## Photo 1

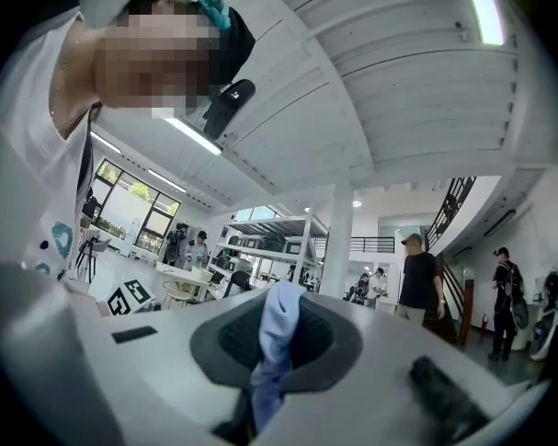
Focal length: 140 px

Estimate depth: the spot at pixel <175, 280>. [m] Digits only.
1.67

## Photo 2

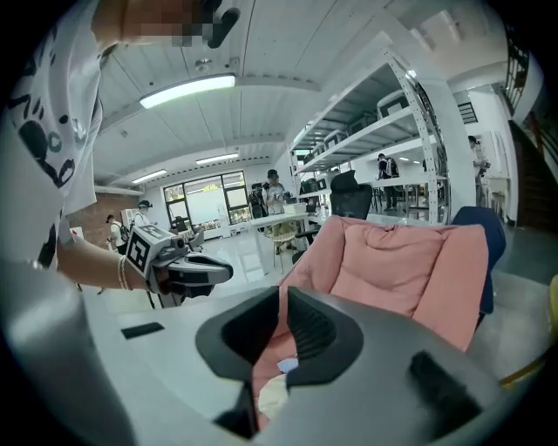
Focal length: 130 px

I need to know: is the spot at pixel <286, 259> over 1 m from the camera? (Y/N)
Y

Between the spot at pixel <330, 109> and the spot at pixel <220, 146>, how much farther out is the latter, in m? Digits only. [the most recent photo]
1.98

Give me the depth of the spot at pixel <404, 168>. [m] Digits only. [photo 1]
1.34

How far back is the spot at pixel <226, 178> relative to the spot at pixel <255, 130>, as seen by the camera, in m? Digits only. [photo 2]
1.86

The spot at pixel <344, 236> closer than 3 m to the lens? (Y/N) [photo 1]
Y

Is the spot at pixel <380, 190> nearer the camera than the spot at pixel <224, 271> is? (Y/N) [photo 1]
N

